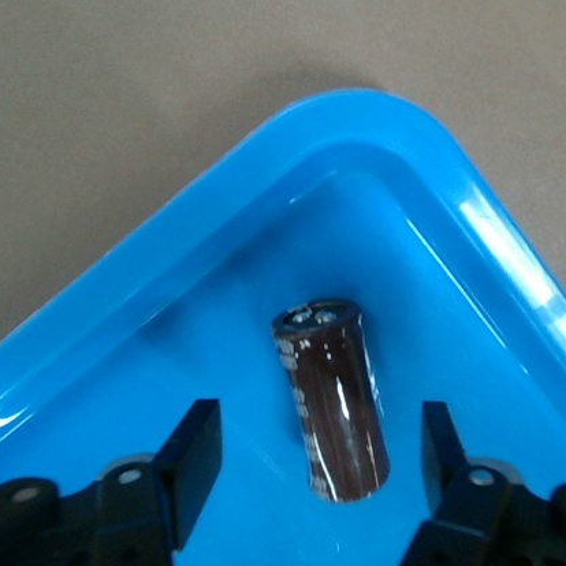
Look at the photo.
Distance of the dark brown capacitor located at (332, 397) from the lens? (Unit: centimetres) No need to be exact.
16 centimetres
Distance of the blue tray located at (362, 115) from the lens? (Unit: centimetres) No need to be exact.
14 centimetres
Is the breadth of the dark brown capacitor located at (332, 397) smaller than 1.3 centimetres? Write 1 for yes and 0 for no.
0
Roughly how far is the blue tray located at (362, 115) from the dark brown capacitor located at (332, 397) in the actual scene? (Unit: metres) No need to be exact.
0.08 metres
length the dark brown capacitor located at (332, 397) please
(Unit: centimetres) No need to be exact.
7 centimetres
